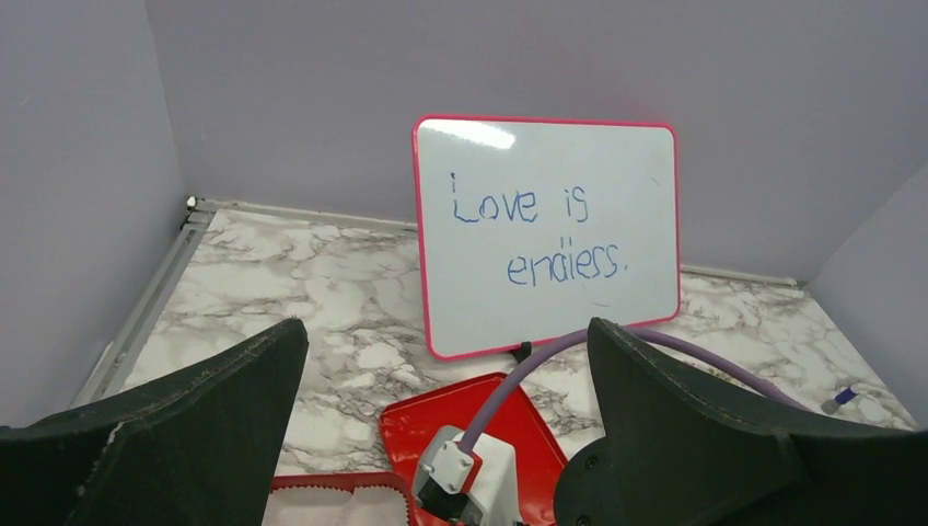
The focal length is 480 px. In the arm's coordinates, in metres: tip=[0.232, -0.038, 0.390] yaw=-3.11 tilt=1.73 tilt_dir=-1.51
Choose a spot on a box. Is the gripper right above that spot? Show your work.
Box: at (327, 479)
Spot straight below the gripper: below the picture
Error right in the picture ≈ -0.046 m
Error up in the picture ≈ 0.110 m
Picture right, in the arm's axes = (cos(yaw), sin(yaw)) = (cos(-3.11), sin(-3.11)) = (-1.000, -0.032)
Picture up, in the arm's axes = (-sin(yaw), cos(yaw)) = (0.032, -1.000)
Move = error right · picture right + error up · picture up = -0.046 · (-1.000, -0.032) + 0.110 · (0.032, -1.000) = (0.050, -0.109) m
Goal = tip + move = (0.232, -0.038) + (0.050, -0.109) = (0.282, -0.147) m
Distance to move = √(0.050² + (-0.109)²) = 0.120 m
Lined up (within 0.02 m)? 0.120 ≥ 0.02, so no
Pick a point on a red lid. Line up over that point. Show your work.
Red lid: at (416, 427)
Spot straight below the gripper: below the picture
Error right in the picture ≈ 0.037 m
Error up in the picture ≈ 0.188 m
Picture right, in the arm's axes = (cos(yaw), sin(yaw)) = (cos(-3.11), sin(-3.11)) = (-1.000, -0.032)
Picture up, in the arm's axes = (-sin(yaw), cos(yaw)) = (0.032, -1.000)
Move = error right · picture right + error up · picture up = 0.037 · (-1.000, -0.032) + 0.188 · (0.032, -1.000) = (-0.031, -0.189) m
Goal = tip + move = (0.232, -0.038) + (-0.031, -0.189) = (0.201, -0.227) m
Distance to move = √((-0.031)² + (-0.189)²) = 0.192 m
Lined up before moving (within 0.02 m)? 0.192 ≥ 0.02, so no
